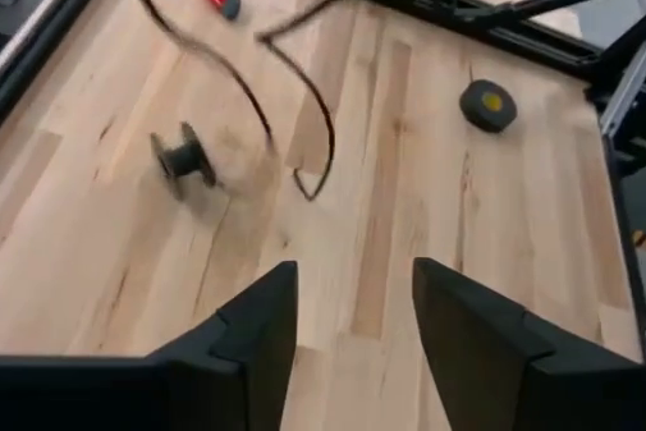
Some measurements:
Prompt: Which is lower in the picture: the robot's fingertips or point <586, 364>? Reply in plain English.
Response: Point <586, 364> is lower in the picture.

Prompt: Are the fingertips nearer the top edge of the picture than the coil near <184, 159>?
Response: No.

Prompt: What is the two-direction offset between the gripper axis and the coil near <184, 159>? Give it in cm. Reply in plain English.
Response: Shift 13.5cm left and 3.7cm down.

